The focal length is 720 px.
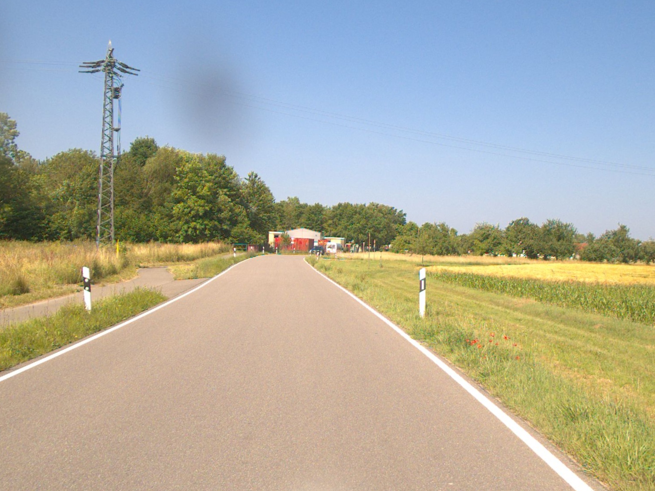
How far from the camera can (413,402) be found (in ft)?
23.5

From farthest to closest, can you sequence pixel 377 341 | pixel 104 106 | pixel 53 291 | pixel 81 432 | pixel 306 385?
1. pixel 104 106
2. pixel 53 291
3. pixel 377 341
4. pixel 306 385
5. pixel 81 432

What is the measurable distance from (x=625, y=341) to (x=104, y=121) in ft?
127

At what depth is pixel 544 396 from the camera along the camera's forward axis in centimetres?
694

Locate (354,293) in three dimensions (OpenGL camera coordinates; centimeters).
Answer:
(92, -157, -2456)

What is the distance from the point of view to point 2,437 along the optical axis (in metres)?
5.96

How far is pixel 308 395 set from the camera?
7625 mm

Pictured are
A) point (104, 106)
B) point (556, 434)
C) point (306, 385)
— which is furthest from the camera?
point (104, 106)

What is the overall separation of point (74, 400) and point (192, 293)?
16.4 metres

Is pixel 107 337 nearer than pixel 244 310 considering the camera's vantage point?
Yes

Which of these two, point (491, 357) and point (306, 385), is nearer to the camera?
point (306, 385)

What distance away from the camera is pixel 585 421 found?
230 inches

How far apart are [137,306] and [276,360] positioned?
794cm

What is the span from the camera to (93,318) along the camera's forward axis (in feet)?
44.3

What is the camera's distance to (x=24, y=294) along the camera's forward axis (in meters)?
22.7

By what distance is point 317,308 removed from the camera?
18.8 m

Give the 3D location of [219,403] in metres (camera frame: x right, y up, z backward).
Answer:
(-1.07, -1.50, -7.17)

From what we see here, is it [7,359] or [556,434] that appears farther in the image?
[7,359]

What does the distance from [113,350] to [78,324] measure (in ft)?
8.50

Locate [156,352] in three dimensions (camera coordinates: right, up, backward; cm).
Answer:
(-251, -150, -1062)

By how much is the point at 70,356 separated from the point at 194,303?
372 inches

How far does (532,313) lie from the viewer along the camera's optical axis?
2694cm

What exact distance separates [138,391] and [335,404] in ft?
7.27
